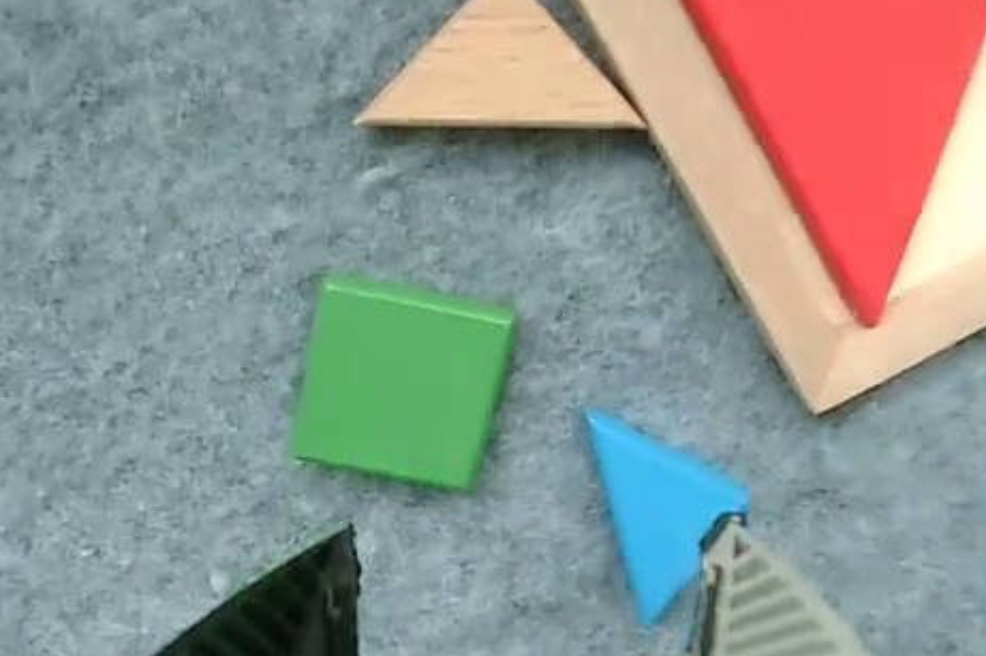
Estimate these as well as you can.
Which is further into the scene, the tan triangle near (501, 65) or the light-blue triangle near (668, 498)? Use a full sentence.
Between the tan triangle near (501, 65) and the light-blue triangle near (668, 498), the one lying at greater depth is the light-blue triangle.
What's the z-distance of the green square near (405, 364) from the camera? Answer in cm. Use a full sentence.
From where the picture was taken, the green square near (405, 364) is about 17.2 cm away.
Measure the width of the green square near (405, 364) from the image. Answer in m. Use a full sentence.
Edge to edge, the green square near (405, 364) spans 0.035 m.
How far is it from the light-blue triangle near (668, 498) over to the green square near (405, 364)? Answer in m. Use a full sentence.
The segment joining the light-blue triangle near (668, 498) and the green square near (405, 364) has a length of 0.056 m.
